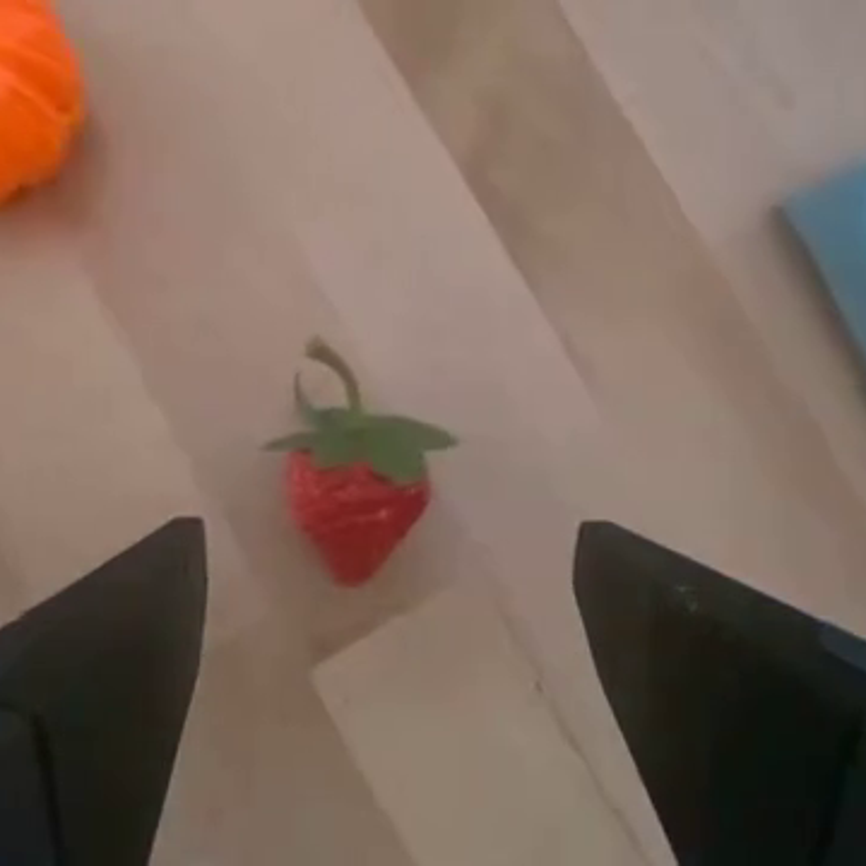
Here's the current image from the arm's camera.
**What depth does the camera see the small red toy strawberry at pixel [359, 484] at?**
About 159 millimeters from the camera.

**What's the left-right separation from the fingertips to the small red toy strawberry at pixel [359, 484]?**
It comes to 5 millimeters to the left.

